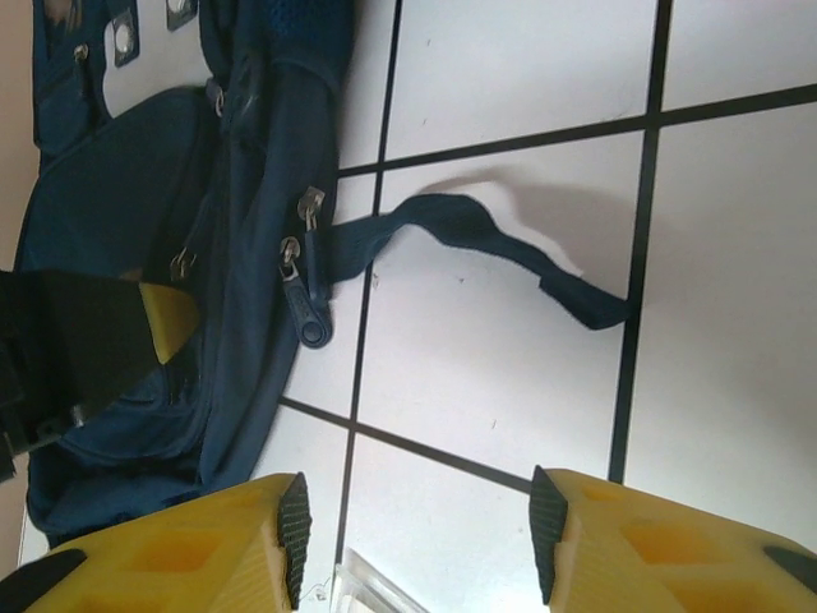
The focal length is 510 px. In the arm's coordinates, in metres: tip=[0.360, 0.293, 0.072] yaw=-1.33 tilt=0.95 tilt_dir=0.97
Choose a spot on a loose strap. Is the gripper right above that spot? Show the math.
Loose strap: at (472, 236)
Spot straight below the gripper: (566, 467)
Gap right in the image: about -0.023 m
Gap up in the image: about 0.069 m
Image right, in the arm's axes = (cos(yaw), sin(yaw)) = (cos(-1.33), sin(-1.33)) = (0.238, -0.971)
Image up, in the arm's axes = (-sin(yaw), cos(yaw)) = (0.971, 0.238)
Move = gap right * image right + gap up * image up = -0.023 * (0.238, -0.971) + 0.069 * (0.971, 0.238) = (0.062, 0.039) m
Target = tip + move = (0.360, 0.293) + (0.062, 0.039) = (0.422, 0.332) m
Length of the move = sqrt(0.062^2 + 0.039^2) = 0.073 m
Lined up (within 0.02 m)? 0.073 >= 0.02, so no
